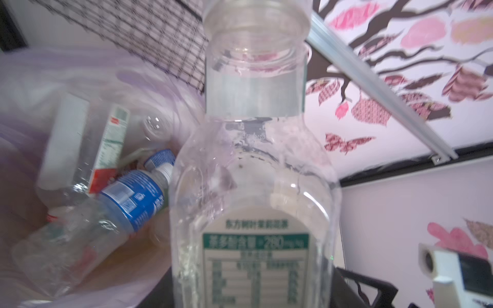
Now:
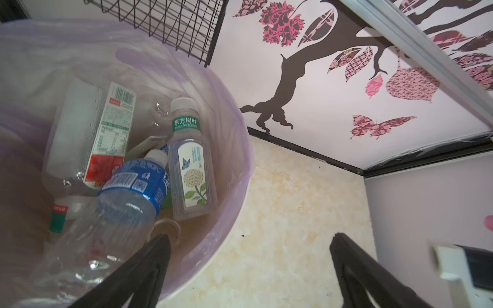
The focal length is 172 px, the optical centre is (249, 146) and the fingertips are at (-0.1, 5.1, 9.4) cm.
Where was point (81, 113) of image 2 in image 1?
[76, 128]
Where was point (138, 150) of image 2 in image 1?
[127, 160]
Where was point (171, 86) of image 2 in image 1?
[166, 103]
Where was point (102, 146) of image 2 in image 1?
[102, 161]
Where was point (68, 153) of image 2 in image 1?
[64, 167]
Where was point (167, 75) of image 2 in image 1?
[163, 94]
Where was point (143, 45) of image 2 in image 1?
[144, 68]
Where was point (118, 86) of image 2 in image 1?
[118, 106]
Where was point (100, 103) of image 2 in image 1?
[99, 120]
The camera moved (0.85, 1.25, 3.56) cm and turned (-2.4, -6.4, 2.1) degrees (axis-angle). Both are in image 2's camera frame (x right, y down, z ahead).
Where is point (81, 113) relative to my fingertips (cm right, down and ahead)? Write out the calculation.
Same point in image 1: (76, 128)
Lens distortion: small
With the camera's turn undone = (76, 128) rotated by (2.4, 6.4, -2.1) degrees = (110, 128)
Parallax in x = 110 - 81 = 29 px
Pixels from centre = 110 - 249 = -139 px
Depth = (focal length * move right - pixels from centre * move ahead) / parallax = (172 * 0.85 - (-139) * 3.56) / 29 = (146.2 - (-494.84)) / 29 = 641.04 / 29 = 22.1 cm
Right of the camera ~ -21.6 cm
Down from the camera ~ -3.9 cm
Offset = (right, down, depth) - fingertips = (-21.6, -3.9, 22.1) - (-0.1, 5.1, 9.4) = (-21.5, -9.0, 12.7) cm
Between the fingers? no
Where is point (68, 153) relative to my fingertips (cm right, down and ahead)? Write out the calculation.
Same point in image 1: (64, 167)
Lens distortion: small
With the camera's turn undone = (64, 167) rotated by (2.4, 6.4, -2.1) degrees = (102, 164)
Parallax in x = 102 - 68 = 34 px
Pixels from centre = 102 - 249 = -147 px
Depth = (focal length * move right - pixels from centre * move ahead) / parallax = (172 * 0.85 - (-147) * 3.56) / 34 = (146.2 - (-523.32)) / 34 = 669.52 / 34 = 19.7 cm
Right of the camera = (x - centre x) * depth / focal length = (68 - 249) * 19.7 / 172 = -20.7 cm
Down from the camera = (y - centre y) * depth / focal length = (153 - 146) * 19.7 / 172 = 0.8 cm
Offset = (right, down, depth) - fingertips = (-20.7, 0.8, 19.7) - (-0.1, 5.1, 9.4) = (-20.6, -4.3, 10.3) cm
Between the fingers? no
